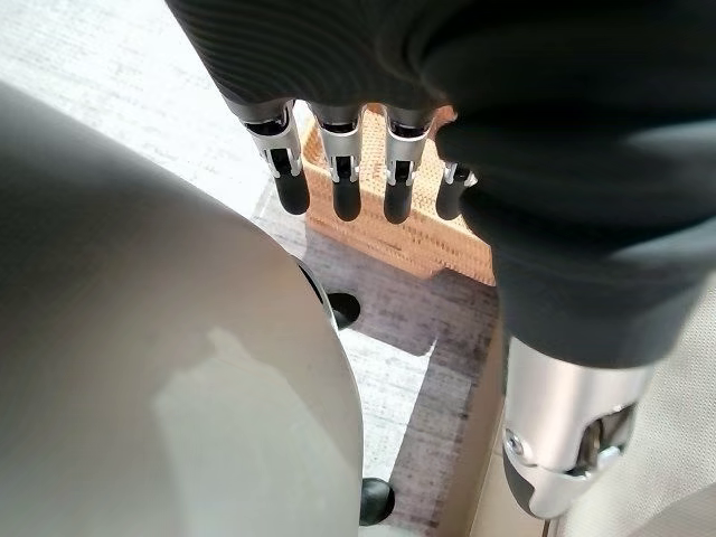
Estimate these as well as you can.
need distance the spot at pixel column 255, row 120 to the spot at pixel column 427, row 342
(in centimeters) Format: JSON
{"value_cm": 58.2}
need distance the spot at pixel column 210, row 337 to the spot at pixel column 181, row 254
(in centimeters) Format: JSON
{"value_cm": 1.7}
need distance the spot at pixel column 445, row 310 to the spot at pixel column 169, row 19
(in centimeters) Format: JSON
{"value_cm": 78.6}
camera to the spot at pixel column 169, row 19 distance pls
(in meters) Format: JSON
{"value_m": 0.682}
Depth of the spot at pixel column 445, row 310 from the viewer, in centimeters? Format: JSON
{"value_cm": 67.5}
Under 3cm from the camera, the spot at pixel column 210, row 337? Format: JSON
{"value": false}
